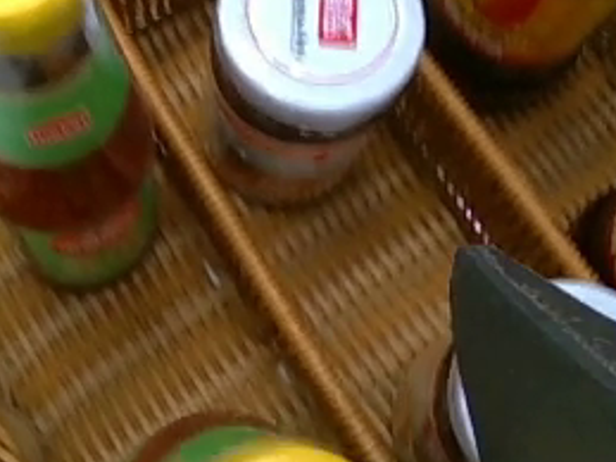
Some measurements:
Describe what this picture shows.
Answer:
Jars and bottles stand in the sections of a brown woven wicker tray or shelf, seen from above, with a dark gripper part reaching in at the lower right.
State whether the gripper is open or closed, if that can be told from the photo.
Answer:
That can't be told, because only one dark part of the gripper is clearly in view.
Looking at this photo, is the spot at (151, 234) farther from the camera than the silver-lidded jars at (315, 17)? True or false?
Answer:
True
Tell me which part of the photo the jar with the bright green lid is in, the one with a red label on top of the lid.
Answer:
The jar with a red label on its lid is near the top centre, but its lid is white rather than green.
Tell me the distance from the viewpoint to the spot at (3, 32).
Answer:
159 mm
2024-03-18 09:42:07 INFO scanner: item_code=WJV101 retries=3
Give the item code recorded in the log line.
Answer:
The item code is WJV101.
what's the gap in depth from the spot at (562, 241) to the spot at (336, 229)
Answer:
47 mm
